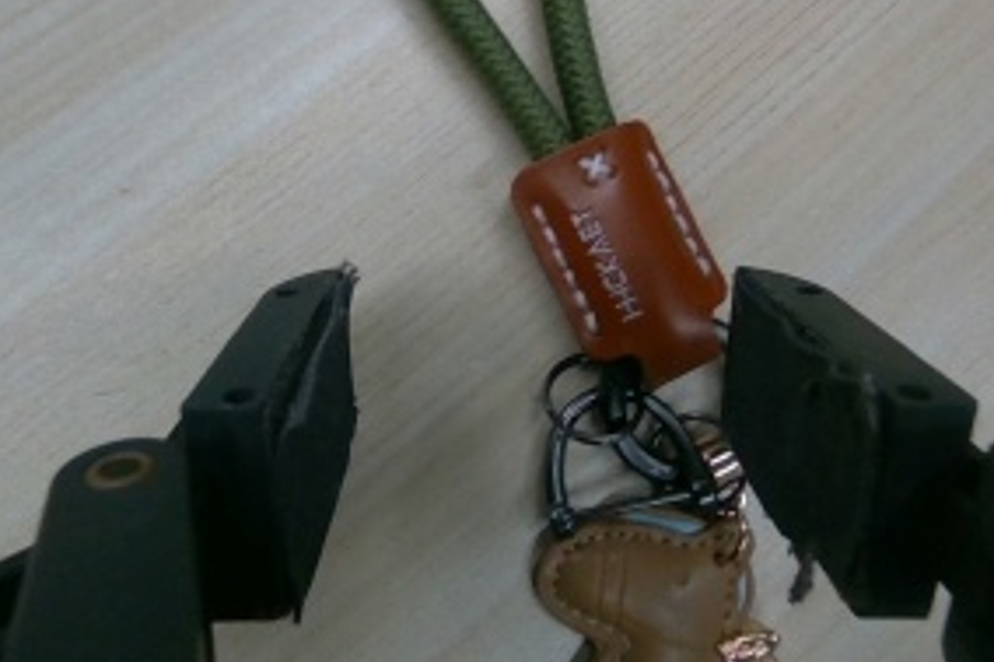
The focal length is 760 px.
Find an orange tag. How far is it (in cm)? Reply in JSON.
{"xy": [621, 246], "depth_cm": 11.6}
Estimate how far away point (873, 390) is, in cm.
6.9
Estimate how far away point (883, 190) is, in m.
0.137
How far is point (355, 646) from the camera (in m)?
0.117
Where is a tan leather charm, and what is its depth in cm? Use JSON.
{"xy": [635, 583], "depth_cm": 11.9}
